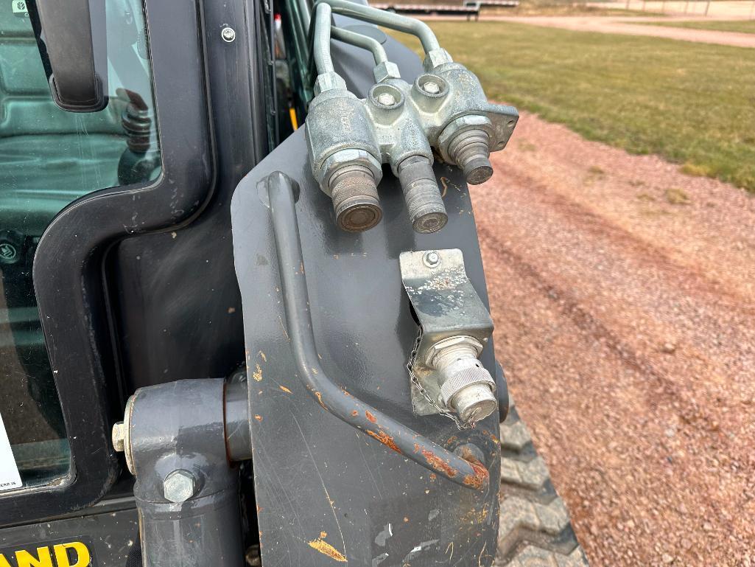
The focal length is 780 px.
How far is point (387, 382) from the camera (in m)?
0.758
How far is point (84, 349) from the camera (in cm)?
79.0
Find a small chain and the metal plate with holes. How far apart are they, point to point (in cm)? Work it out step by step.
Small chain: at (425, 391), depth ≈ 74.7 cm
Metal plate with holes: at (440, 312), depth ≈ 72.0 cm
Offset across the image ≈ 7.8 cm
Depth offset = 74.7 − 72.0 = 2.7 cm
Straight-line distance = √(offset across the image² + depth offset²) = √(7.8² + 2.7²) = 8.3 cm
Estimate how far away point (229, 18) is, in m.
0.791
